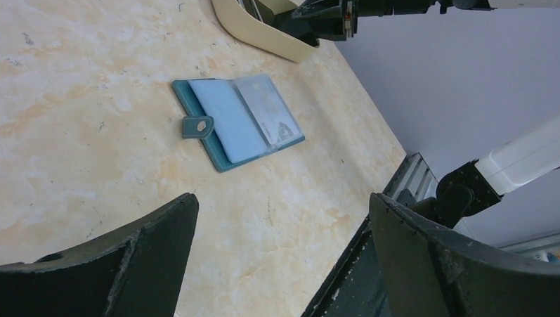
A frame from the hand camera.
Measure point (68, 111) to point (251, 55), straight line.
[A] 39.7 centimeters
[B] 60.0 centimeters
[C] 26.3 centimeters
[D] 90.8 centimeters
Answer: C
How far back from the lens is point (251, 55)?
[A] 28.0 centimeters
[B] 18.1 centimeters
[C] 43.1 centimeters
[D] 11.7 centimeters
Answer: C
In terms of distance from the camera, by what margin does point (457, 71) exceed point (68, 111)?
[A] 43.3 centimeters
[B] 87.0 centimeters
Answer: A
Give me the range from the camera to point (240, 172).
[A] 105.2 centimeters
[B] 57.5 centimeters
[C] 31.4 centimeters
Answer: C
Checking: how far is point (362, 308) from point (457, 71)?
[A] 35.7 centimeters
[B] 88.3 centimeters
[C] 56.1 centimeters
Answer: C
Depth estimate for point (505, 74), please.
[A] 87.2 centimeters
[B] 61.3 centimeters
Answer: B
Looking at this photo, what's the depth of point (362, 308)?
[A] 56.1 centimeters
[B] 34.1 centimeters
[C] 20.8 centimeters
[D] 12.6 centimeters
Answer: B
